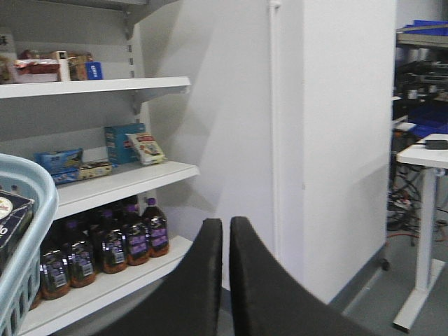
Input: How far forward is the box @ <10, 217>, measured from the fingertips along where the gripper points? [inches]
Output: 4.8 inches
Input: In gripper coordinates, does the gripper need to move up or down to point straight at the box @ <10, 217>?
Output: Down
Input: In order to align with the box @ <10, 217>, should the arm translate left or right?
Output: Left
